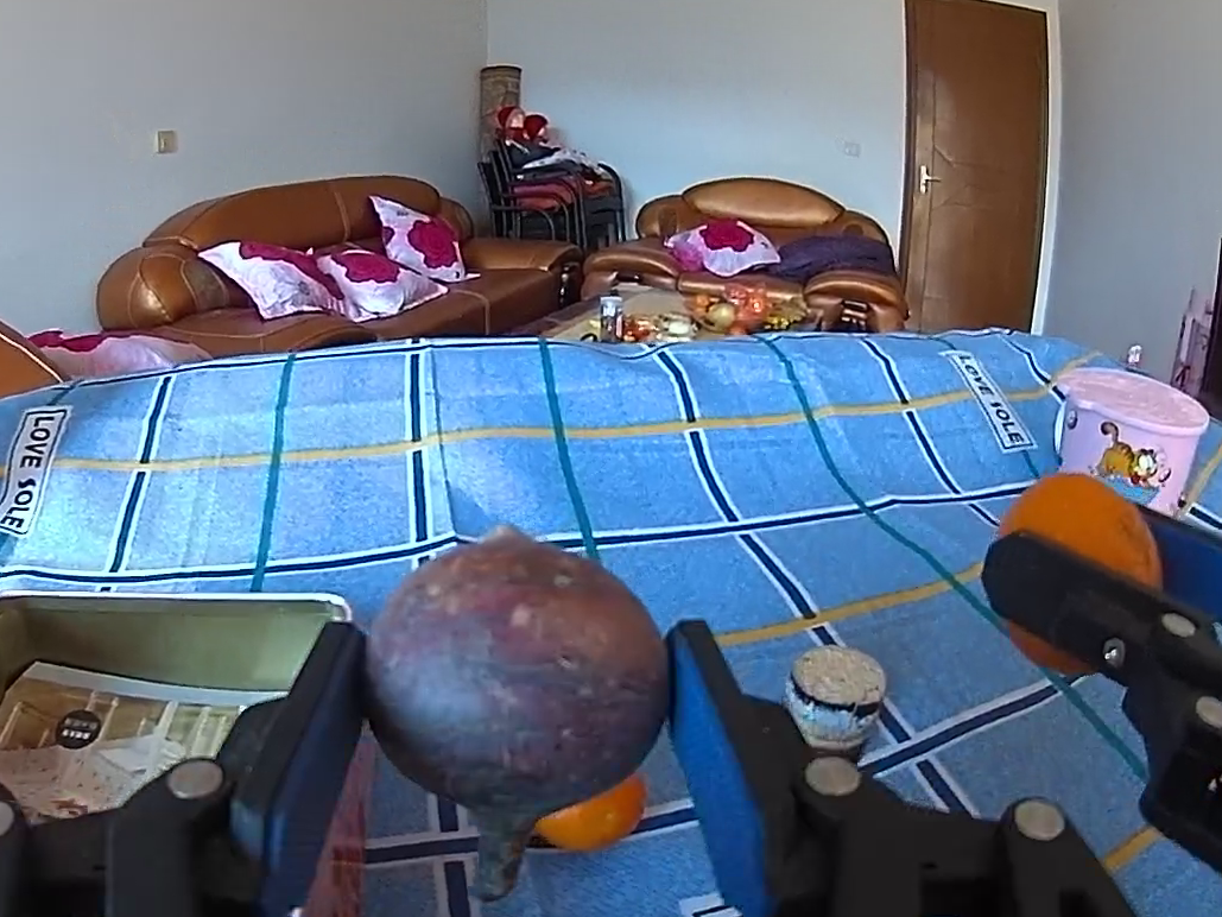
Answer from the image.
| farther from lens, the dark purple round fruit @ 518,672 or the small orange @ 596,823 | small orange |
| width of the dark purple round fruit @ 518,672 in scene (centimeters) | 4.3 |
